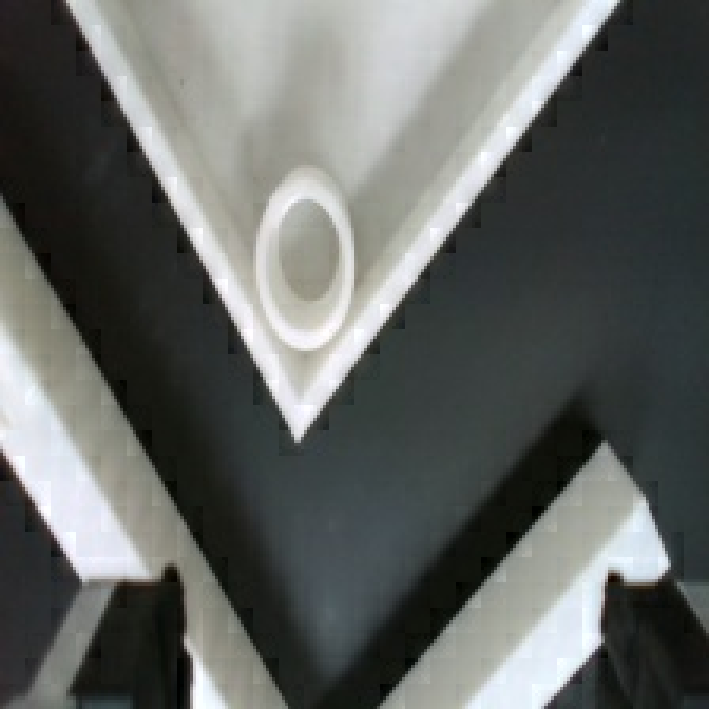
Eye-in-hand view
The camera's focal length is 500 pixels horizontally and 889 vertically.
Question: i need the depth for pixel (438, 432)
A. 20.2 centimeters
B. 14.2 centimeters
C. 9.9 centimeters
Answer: A

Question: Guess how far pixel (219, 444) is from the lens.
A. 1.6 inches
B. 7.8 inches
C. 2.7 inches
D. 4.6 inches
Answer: B

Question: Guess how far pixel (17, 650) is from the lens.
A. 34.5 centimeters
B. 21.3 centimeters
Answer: B

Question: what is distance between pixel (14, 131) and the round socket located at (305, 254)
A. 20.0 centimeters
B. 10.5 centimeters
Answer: B

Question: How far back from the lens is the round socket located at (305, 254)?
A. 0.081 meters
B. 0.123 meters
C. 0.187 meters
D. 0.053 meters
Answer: C

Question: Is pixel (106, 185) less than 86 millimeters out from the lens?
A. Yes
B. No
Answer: B

